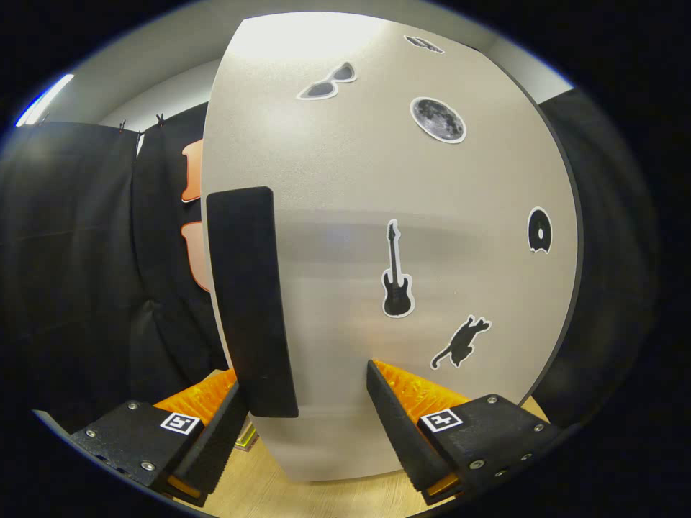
The distance between the lens and the spot at pixel (x=191, y=193) is 60cm.
The distance between the lens and the spot at pixel (x=464, y=186) is 14cm.
The distance between the lens and the spot at pixel (x=393, y=286) is 14cm.
The distance between the lens and the spot at pixel (x=442, y=247) is 14cm.
The distance between the lens and the spot at pixel (x=227, y=222) is 9cm.
The distance between the lens and the spot at pixel (x=304, y=201) is 12cm.
